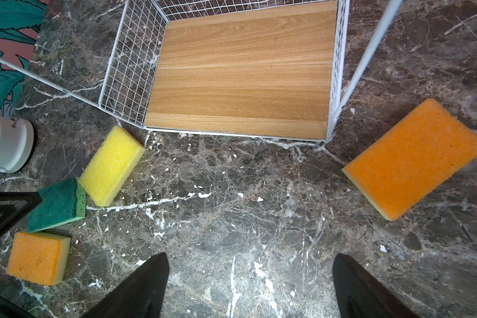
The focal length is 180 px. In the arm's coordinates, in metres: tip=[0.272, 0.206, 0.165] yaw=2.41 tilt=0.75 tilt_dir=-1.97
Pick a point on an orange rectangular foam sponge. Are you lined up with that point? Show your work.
Orange rectangular foam sponge: at (429, 144)
Spot straight below the gripper: (281, 229)
Gap right in the image ≈ 0.163 m
Gap up in the image ≈ 0.088 m
Image right, in the arm's axes = (cos(yaw), sin(yaw)) = (cos(2.41), sin(2.41)) = (-0.744, 0.668)
Image up, in the arm's axes = (-sin(yaw), cos(yaw)) = (-0.668, -0.744)
Move = gap right · image right + gap up · image up = 0.163 · (-0.744, 0.668) + 0.088 · (-0.668, -0.744) = (-0.180, 0.043) m
New position = tip + move = (0.272, 0.206) + (-0.180, 0.043) = (0.092, 0.249) m
Length of the move = √((-0.180)² + 0.043²) = 0.185 m
Lined up (within 0.02 m)? 0.185 ≥ 0.02, so no
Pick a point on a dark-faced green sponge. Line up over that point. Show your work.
Dark-faced green sponge: at (61, 208)
Spot straight below the gripper: (281, 229)
Gap right in the image ≈ -0.382 m
Gap up in the image ≈ 0.026 m
Image right, in the arm's axes = (cos(yaw), sin(yaw)) = (cos(2.41), sin(2.41)) = (-0.744, 0.668)
Image up, in the arm's axes = (-sin(yaw), cos(yaw)) = (-0.668, -0.744)
Move = gap right · image right + gap up · image up = -0.382 · (-0.744, 0.668) + 0.026 · (-0.668, -0.744) = (0.267, -0.275) m
New position = tip + move = (0.272, 0.206) + (0.267, -0.275) = (0.539, -0.069) m
Length of the move = √(0.267² + (-0.275)²) = 0.383 m
Already lined up (within 0.02 m)? 0.383 ≥ 0.02, so no
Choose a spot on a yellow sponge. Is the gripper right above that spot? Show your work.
Yellow sponge: at (117, 156)
Spot straight below the gripper: (281, 229)
Gap right in the image ≈ -0.265 m
Gap up in the image ≈ 0.105 m
Image right, in the arm's axes = (cos(yaw), sin(yaw)) = (cos(2.41), sin(2.41)) = (-0.744, 0.668)
Image up, in the arm's axes = (-sin(yaw), cos(yaw)) = (-0.668, -0.744)
Move = gap right · image right + gap up · image up = -0.265 · (-0.744, 0.668) + 0.105 · (-0.668, -0.744) = (0.127, -0.255) m
New position = tip + move = (0.272, 0.206) + (0.127, -0.255) = (0.399, -0.049) m
Length of the move = √(0.127² + (-0.255)²) = 0.285 m
Lined up (within 0.02 m)? 0.285 ≥ 0.02, so no
